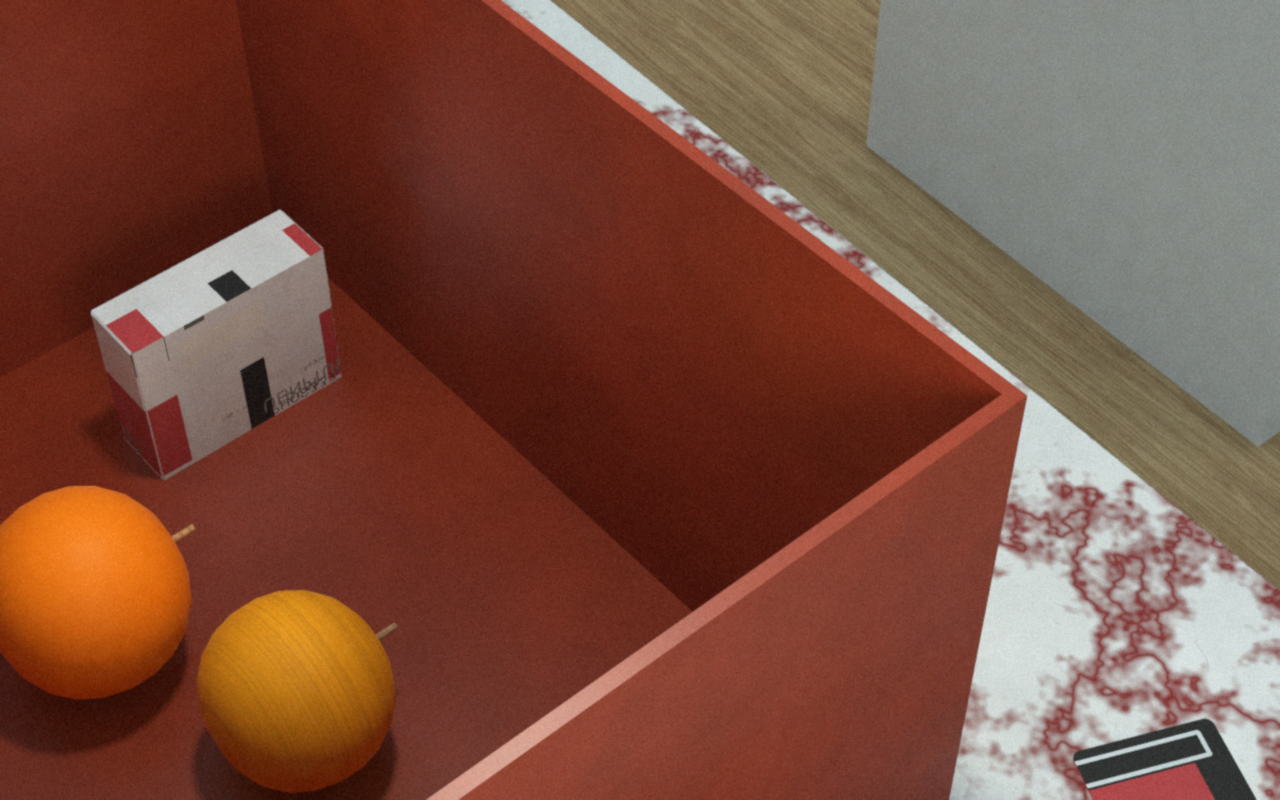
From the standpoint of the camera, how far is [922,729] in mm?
667

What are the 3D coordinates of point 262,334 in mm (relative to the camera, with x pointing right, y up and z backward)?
(-145, 25, -828)

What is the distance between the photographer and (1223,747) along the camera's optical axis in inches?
29.87

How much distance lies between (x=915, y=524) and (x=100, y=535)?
0.979 feet

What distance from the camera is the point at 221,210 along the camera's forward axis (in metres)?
0.907

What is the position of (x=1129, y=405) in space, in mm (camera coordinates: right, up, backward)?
(484, -5, -2135)

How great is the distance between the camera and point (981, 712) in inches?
30.31

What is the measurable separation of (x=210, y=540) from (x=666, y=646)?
1.129ft

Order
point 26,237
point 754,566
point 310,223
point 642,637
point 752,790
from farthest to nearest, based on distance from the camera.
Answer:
1. point 310,223
2. point 26,237
3. point 642,637
4. point 754,566
5. point 752,790

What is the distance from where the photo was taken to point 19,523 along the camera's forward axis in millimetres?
735

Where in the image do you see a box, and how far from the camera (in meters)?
(219, 343), 0.815 meters

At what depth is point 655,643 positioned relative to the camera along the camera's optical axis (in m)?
0.521

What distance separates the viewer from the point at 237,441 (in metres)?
0.853

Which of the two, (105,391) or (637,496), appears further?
(105,391)

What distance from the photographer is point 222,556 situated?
814mm

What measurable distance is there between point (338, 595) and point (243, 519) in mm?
54

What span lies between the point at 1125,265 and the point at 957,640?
154.5 cm
